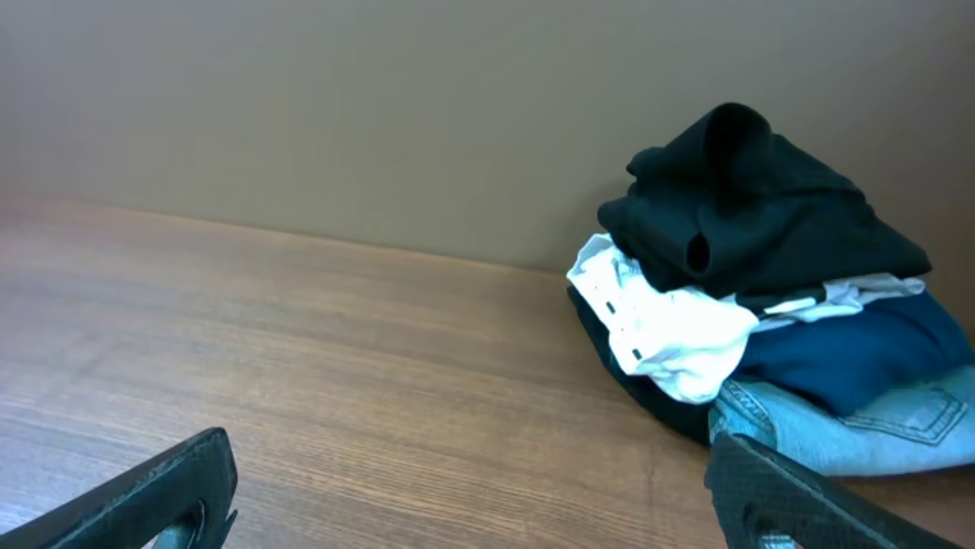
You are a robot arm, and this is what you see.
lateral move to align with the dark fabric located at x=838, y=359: 0.243 m to the right
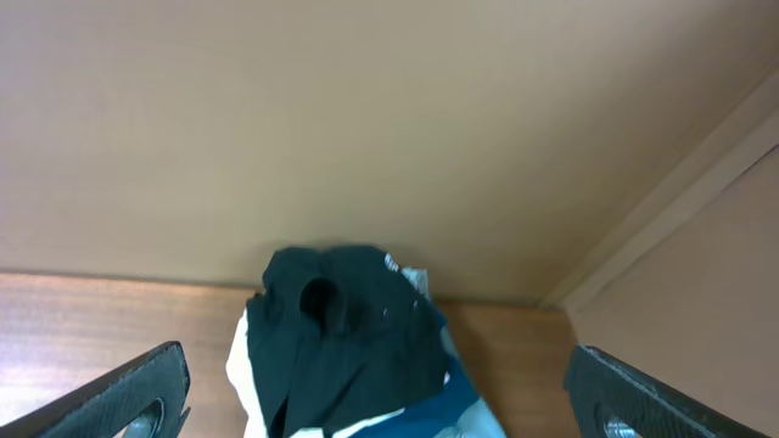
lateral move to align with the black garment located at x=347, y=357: 0.042 m to the left
